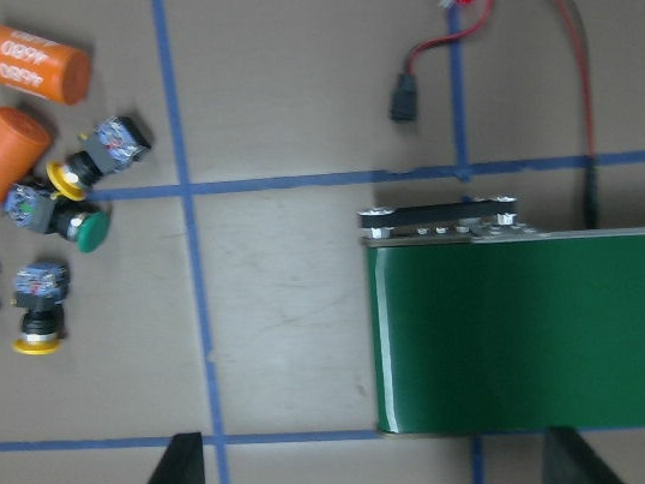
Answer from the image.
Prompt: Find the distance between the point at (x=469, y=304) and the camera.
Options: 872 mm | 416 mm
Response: 416 mm

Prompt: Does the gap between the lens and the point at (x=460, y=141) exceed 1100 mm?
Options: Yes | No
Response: No

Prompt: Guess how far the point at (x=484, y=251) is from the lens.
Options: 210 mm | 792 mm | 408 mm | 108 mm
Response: 408 mm

